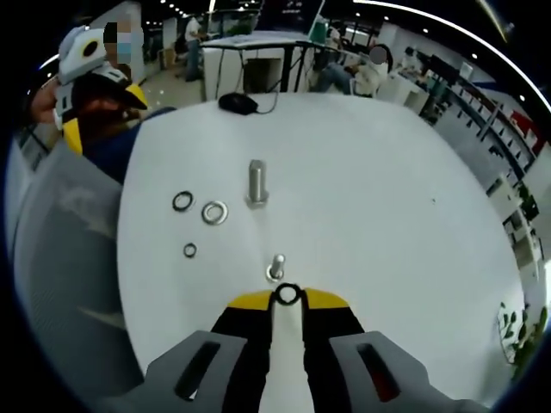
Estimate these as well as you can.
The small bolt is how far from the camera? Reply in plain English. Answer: Its depth is about 0.172m.
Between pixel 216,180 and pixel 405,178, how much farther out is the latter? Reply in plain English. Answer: 0.068m more distance.
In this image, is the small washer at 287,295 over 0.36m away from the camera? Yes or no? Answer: No.
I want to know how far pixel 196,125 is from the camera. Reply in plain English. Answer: The depth is 0.346m.
